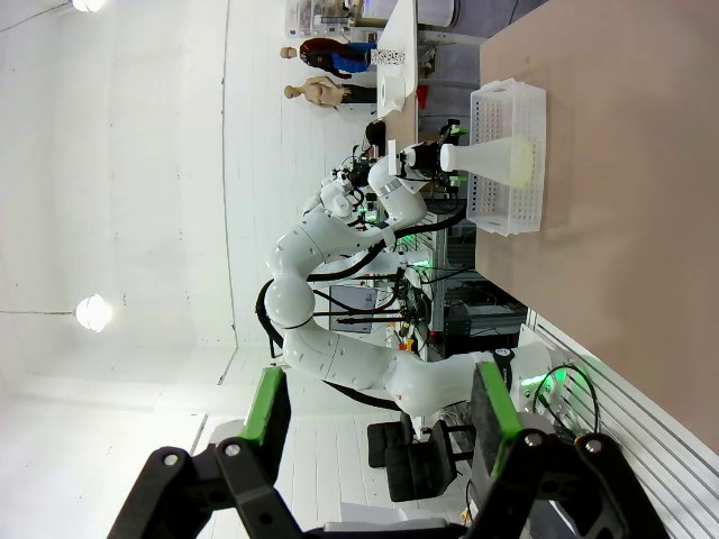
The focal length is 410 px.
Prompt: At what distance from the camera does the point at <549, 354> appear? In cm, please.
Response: 89 cm

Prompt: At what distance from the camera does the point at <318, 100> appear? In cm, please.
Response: 401 cm

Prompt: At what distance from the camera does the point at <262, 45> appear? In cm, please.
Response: 382 cm

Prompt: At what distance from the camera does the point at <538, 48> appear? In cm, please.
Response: 63 cm

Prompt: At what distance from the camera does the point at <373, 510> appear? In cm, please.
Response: 132 cm

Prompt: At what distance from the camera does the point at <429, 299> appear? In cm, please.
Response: 197 cm

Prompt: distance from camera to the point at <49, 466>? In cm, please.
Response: 237 cm

